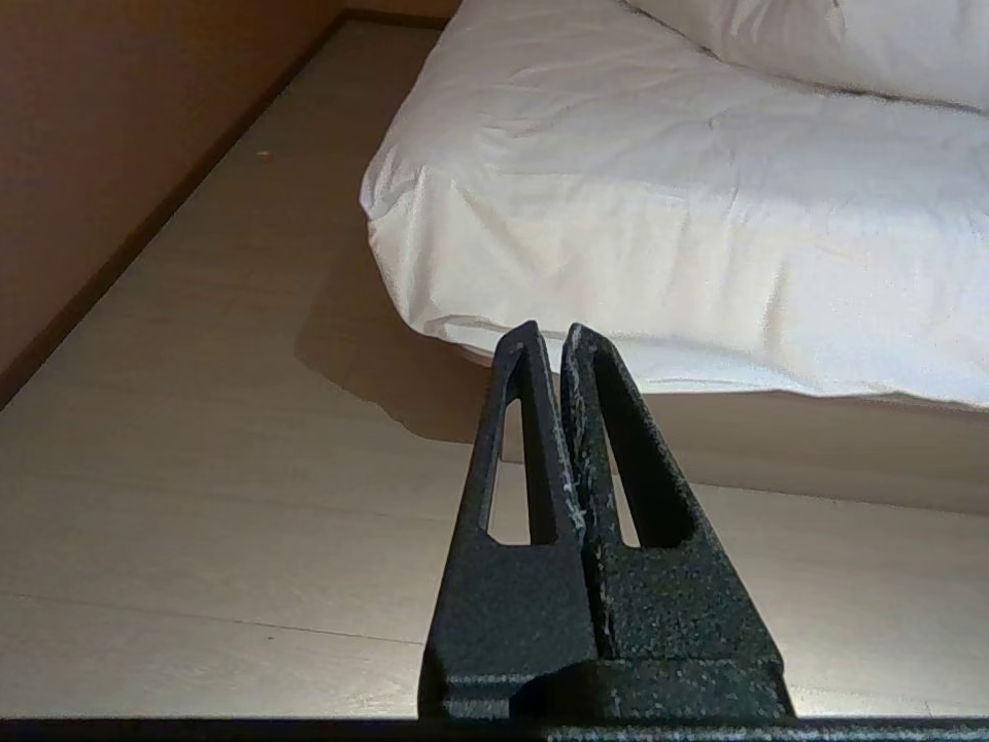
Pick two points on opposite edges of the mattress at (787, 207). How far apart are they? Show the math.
Actual size ≈ 42.0 cm
Edge pixels: (743, 391), (817, 89)
Size in the image = √((817 - 743)² + (391 - 89)²) = 311 px
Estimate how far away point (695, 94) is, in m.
0.86
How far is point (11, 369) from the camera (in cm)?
114.9
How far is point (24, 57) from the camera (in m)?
1.10
